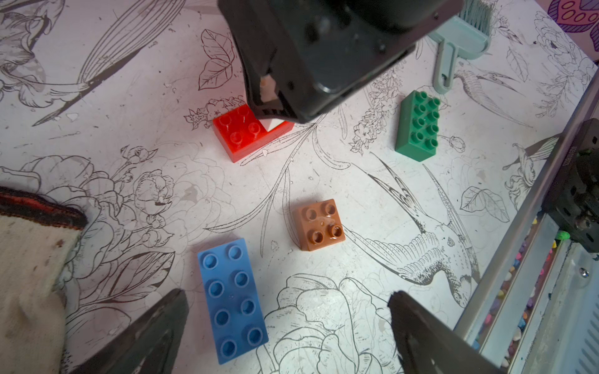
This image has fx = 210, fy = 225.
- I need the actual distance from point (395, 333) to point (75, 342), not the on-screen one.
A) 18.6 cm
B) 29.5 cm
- A)
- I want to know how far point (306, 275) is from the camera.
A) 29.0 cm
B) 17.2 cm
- B)
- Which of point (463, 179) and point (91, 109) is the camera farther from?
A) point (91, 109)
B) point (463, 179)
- B)
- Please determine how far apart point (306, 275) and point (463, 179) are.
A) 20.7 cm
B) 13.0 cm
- A)
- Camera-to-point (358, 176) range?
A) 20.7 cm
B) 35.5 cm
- A)
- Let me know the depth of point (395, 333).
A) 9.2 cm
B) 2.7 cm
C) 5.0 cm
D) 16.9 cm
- A)
